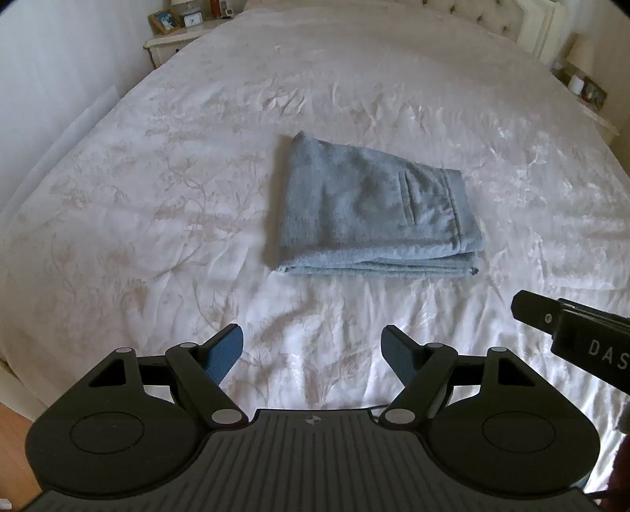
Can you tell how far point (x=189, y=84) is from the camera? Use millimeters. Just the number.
629

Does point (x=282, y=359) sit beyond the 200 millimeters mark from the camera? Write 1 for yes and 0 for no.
1

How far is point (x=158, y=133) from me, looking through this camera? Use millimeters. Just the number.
518

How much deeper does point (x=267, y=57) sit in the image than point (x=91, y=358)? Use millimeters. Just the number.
410

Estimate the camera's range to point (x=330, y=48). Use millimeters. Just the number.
758

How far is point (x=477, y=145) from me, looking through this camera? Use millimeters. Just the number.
531

